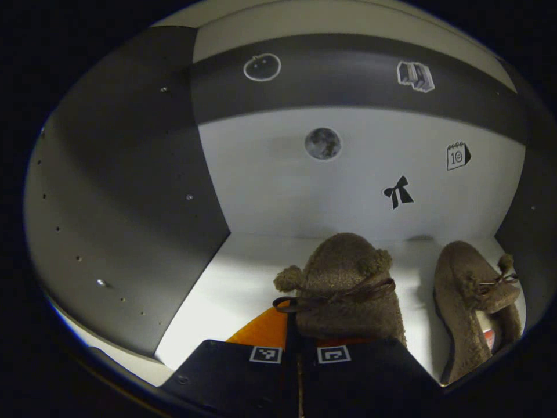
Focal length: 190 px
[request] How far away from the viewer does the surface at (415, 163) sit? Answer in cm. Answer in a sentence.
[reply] It's roughly 16.1 cm from the lens.
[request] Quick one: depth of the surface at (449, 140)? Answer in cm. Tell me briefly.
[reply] 12.8 cm from the camera.
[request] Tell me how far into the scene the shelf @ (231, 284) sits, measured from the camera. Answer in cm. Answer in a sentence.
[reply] That's 21.7 cm.
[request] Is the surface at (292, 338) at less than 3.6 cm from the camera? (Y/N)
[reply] N
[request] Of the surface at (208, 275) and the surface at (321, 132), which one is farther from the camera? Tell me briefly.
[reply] Looks like the surface at (208, 275).
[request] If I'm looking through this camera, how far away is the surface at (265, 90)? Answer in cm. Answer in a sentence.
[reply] The depth is 16.3 cm.
